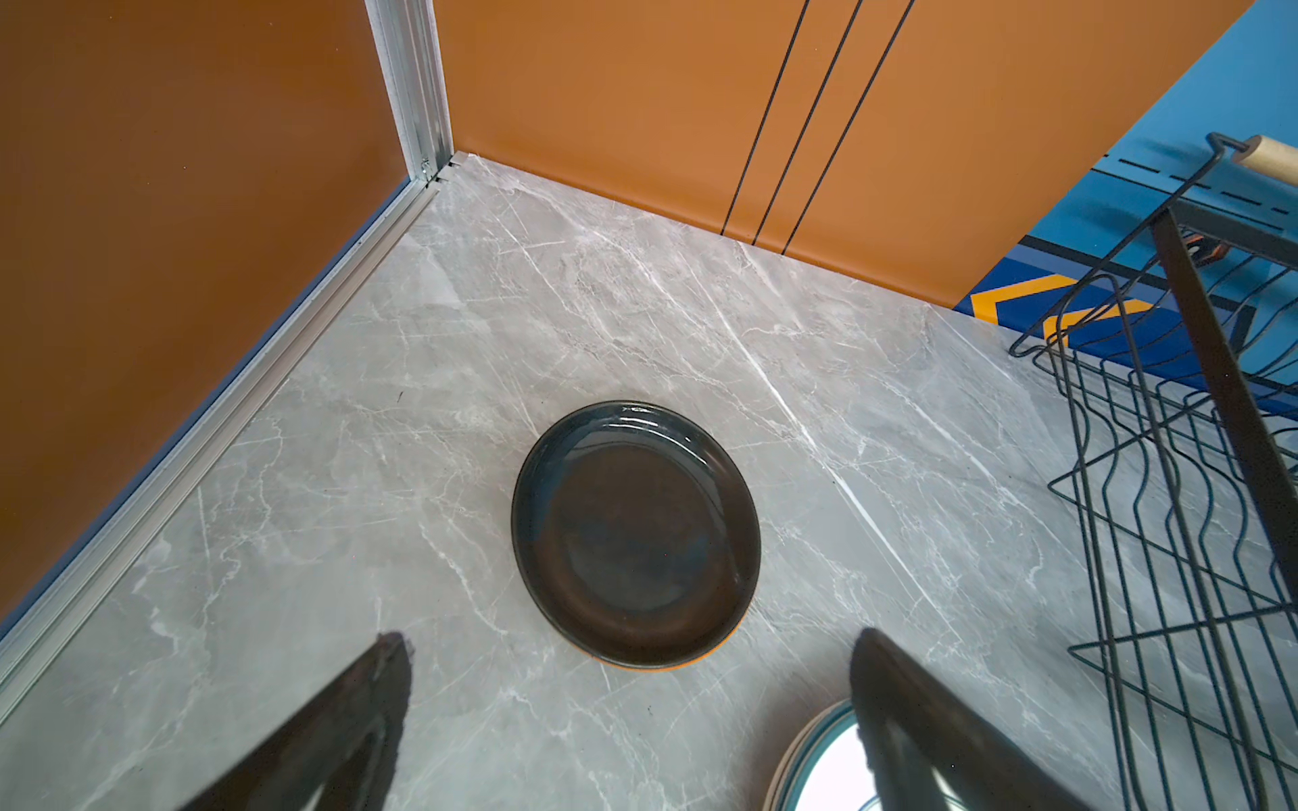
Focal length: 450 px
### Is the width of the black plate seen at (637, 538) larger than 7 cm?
Yes

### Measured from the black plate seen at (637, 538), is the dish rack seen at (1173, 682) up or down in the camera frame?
Down

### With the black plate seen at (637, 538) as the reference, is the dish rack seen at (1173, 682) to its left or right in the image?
Right

